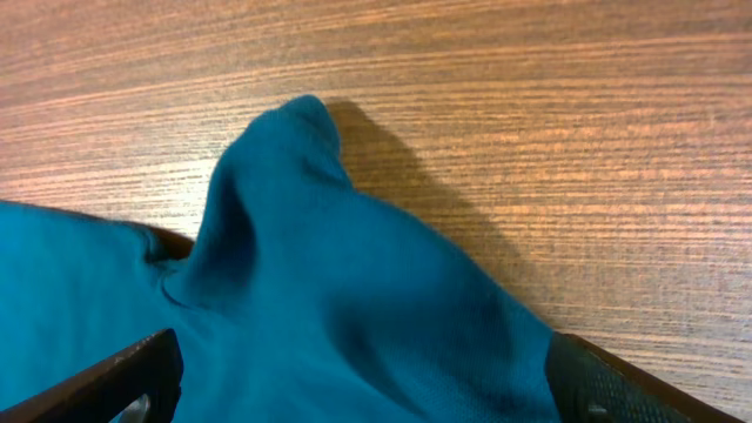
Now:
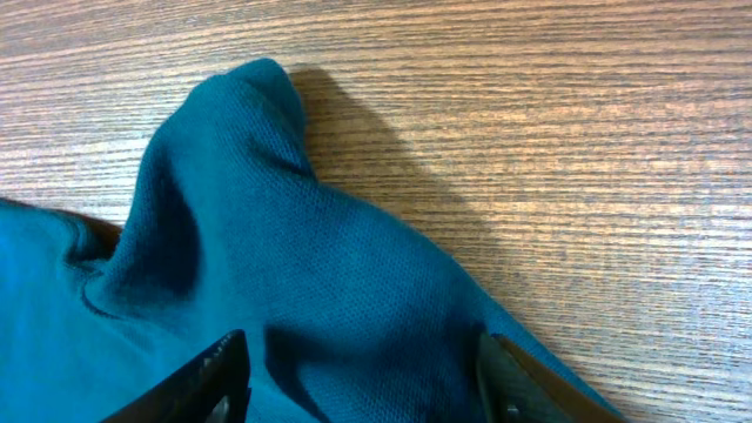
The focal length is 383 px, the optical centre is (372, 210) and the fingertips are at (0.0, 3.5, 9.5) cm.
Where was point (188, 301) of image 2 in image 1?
[245, 294]
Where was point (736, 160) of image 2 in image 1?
[682, 169]
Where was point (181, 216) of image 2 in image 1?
[243, 223]
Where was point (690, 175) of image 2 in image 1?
[649, 181]
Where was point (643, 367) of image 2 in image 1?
[619, 336]
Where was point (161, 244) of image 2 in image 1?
[227, 246]
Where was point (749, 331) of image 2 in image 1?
[700, 304]
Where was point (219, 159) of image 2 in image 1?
[277, 176]
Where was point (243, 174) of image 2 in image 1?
[298, 187]
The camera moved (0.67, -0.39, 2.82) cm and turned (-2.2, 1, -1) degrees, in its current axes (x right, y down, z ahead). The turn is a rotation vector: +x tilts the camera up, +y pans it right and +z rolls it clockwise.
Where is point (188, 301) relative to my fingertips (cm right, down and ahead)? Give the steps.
Match in image 1: (245, 294)
Lens distortion: small
Without the rotation = (245, 294) rotated by (2.2, -1, 1) degrees = (237, 277)
Shift in x = 237 − 188 = 49 px
Pixels from centre = 237 − 372 = -135 px
Depth = (focal length × move right − pixels from centre × move ahead) ÷ shift = (383 × 0.67 − (-135) × 2.82) ÷ 49 = (256.61 − (-380.7)) ÷ 49 = 637.31 ÷ 49 = 13.0 cm
Right of the camera = (x − centre x) × depth ÷ focal length = (188 − 372) × 13.0 ÷ 383 = -6.2 cm
Down from the camera = (y − centre y) × depth ÷ focal length = (301 − 210) × 13.0 ÷ 383 = 3.1 cm
Offset = (right, down, depth) − fingertips = (-6.2, 3.1, 13.0) − (0.0, 3.5, 9.5) = (-6.2, -0.4, 3.5) cm
Between the fingers? no
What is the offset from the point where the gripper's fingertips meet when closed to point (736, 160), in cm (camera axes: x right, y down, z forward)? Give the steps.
Match in image 1: (682, 169)
Lens distortion: small
Without the rotation = (682, 169) rotated by (2.2, -1, 1) degrees = (673, 160)
Shift in x = 673 − 736 = -63 px
Pixels from centre = 673 − 372 = 301 px
Depth = (focal length × move right − pixels from centre × move ahead) ÷ shift = (383 × 0.67 − 301 × 2.82) ÷ (-63) = (256.61 − 848.82) ÷ (-63) = -592.21 ÷ (-63) = 9.4 cm
Right of the camera ≈ 9.1 cm
Down from the camera ≈ -1.2 cm
Offset = (right, down, depth) − fingertips = (9.1, -1.2, 9.4) − (0.0, 3.5, 9.5) = (9.1, -4.7, -0.1) cm
Between the fingers? no
